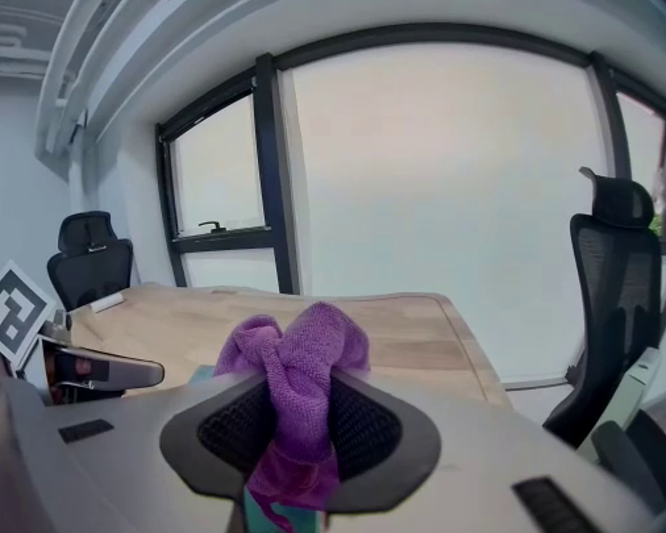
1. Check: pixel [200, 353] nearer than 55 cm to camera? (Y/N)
Y
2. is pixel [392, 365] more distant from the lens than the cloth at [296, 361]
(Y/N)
Y
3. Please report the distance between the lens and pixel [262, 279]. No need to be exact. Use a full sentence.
Measured from the camera, pixel [262, 279] is 101 cm away.
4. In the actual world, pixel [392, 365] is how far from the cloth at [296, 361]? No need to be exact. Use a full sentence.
distance from pixel [392, 365] to the cloth at [296, 361] is roughly 24 cm
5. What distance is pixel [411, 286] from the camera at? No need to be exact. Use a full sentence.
The distance between the lens and pixel [411, 286] is 85 cm.
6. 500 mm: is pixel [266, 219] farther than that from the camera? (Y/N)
Y
